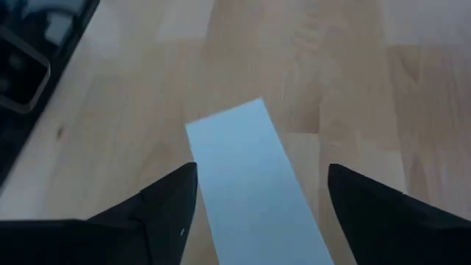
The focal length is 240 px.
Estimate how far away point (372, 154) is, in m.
0.13
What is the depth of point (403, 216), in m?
0.06
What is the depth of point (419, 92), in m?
0.14
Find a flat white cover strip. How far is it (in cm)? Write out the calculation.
Position in the image: (250, 185)
Edge pixels: (206, 213), (297, 181)
Apparent size = √((297 - 206)² + (213 - 181)²) = 96 px
True size ≈ 5.4 cm
Distance = focal length × true size / apparent size = 240 × 5.4 / 96 = 13.5 cm
